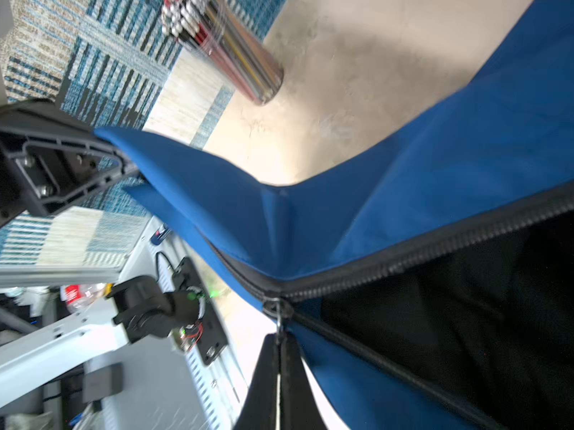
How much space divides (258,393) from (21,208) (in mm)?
213

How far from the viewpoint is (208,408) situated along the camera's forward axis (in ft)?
1.378

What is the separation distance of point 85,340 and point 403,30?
57.0cm

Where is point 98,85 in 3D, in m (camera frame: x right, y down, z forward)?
(-0.350, -0.226, 0.436)

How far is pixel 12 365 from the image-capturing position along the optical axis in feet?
0.903

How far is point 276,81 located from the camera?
42.6cm

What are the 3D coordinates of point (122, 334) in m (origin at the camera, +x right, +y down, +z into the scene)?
(-0.234, 0.159, 0.338)

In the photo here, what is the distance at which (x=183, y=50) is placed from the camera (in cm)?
47.6

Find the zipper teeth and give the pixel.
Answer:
(460, 238)

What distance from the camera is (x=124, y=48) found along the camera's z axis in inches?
16.75

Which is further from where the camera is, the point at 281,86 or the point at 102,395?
the point at 102,395

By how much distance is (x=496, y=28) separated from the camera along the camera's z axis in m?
0.263

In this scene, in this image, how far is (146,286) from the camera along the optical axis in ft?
1.265

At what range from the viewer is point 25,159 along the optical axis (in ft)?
0.497

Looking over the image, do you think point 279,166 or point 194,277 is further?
point 194,277

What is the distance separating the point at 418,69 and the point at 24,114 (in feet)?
1.255

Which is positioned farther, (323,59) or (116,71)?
(116,71)

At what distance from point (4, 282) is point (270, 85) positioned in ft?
2.362
